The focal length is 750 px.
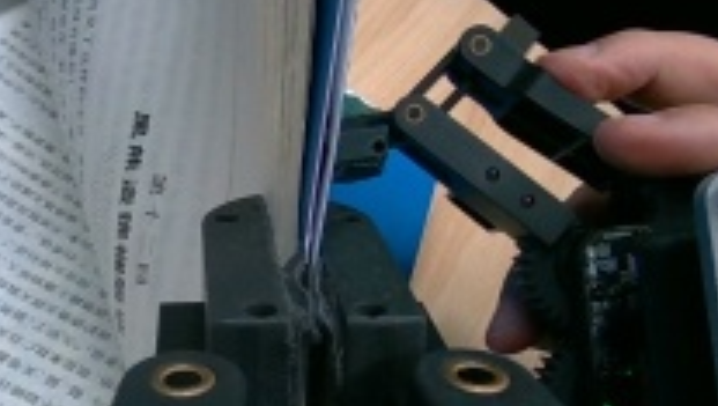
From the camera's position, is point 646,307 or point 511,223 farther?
point 511,223

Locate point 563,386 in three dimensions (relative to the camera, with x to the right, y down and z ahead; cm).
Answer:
(4.7, 4.3, 18.3)

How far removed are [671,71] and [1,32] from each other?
216mm

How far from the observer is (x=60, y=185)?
23.9cm

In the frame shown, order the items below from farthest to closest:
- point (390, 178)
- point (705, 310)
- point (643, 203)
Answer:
1. point (390, 178)
2. point (643, 203)
3. point (705, 310)

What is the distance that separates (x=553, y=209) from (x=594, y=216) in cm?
1.1

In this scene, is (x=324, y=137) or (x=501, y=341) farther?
(x=501, y=341)

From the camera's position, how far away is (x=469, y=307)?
314mm

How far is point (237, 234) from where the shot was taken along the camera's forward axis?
10.4cm

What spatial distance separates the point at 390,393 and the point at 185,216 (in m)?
0.107

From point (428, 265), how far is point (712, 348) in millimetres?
172

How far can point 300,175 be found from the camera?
9.9 cm

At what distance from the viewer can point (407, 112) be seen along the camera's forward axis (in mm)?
186

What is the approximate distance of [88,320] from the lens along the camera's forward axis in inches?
8.45

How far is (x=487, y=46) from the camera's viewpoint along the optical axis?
0.187 metres

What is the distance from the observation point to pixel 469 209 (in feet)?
0.657

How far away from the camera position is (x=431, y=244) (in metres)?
0.323

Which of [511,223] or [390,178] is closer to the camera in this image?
[511,223]

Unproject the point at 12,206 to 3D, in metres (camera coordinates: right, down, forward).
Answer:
(-0.109, 0.000, 0.224)

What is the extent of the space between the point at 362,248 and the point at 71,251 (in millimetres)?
154

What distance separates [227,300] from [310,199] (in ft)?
0.068

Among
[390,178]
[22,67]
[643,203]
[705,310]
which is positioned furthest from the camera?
[390,178]

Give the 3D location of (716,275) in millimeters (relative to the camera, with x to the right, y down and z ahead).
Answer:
(61, 13, 142)
